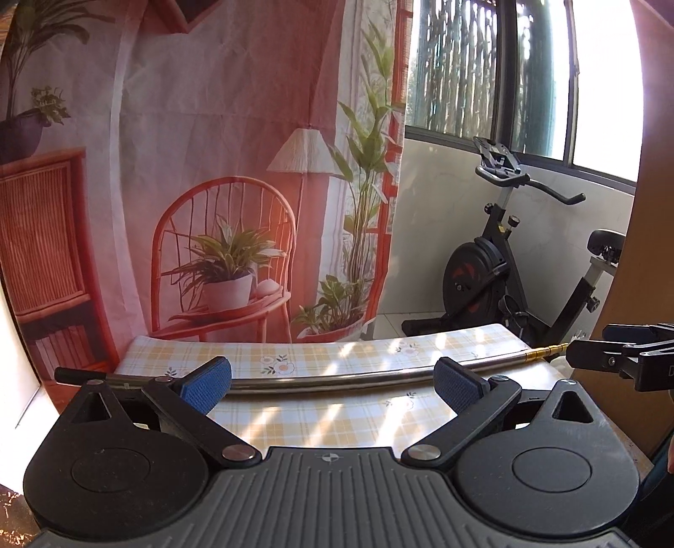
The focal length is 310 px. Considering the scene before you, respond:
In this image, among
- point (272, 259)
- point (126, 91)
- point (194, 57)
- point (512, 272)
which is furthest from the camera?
point (512, 272)

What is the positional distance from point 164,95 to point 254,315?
1.958 feet

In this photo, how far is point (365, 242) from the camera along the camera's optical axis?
1.104 metres

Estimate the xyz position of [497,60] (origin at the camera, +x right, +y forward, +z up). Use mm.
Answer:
(1046, 1388, 1410)

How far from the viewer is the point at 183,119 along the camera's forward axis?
52.1 centimetres

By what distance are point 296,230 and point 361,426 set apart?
57.1cm

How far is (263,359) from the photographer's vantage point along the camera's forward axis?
1.923ft

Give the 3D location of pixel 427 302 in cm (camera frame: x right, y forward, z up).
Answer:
(56.8, 179.9, -10.3)

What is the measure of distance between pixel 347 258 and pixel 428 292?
88.0 centimetres

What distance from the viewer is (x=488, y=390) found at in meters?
0.090

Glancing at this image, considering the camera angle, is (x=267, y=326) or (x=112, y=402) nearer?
(x=112, y=402)

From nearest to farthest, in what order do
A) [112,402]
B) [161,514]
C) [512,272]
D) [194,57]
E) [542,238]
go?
[161,514]
[112,402]
[194,57]
[512,272]
[542,238]

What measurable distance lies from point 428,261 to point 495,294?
0.516m

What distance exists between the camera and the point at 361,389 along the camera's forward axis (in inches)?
20.74

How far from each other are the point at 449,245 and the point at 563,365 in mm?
1138

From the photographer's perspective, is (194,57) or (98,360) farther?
(98,360)

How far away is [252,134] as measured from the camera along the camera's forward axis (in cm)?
64.6

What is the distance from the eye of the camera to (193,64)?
1.572ft

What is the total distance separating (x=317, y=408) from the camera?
0.478 meters

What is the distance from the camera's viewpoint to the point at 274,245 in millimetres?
821

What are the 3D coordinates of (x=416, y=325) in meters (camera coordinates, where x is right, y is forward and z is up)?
(0.461, 1.644, -0.214)

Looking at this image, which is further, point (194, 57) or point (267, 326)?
point (267, 326)

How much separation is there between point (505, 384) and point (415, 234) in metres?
1.619
